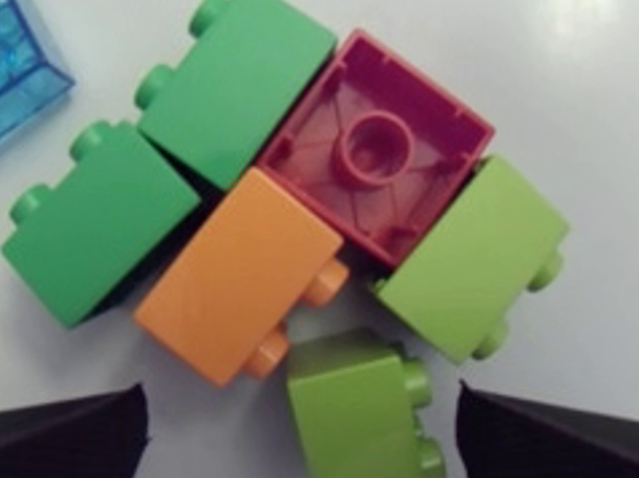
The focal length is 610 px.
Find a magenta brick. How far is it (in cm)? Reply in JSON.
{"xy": [379, 140], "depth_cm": 11.0}
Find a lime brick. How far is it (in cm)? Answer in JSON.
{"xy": [473, 261], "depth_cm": 9.8}
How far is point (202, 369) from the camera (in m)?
0.10
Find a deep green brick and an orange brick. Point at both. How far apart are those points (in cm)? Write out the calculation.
Deep green brick: at (103, 218), depth ~ 9.5 cm
Orange brick: at (248, 275), depth ~ 9.6 cm
Gap in the image plane ~ 2.5 cm
Depth gap = 9.6 - 9.5 = 0.1 cm
Distance = sqrt(gap in the image plane**2 + depth gap**2) = sqrt(2.5**2 + 0.1**2) = 2.5 cm
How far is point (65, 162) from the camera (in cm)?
12.5
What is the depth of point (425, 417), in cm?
12.9
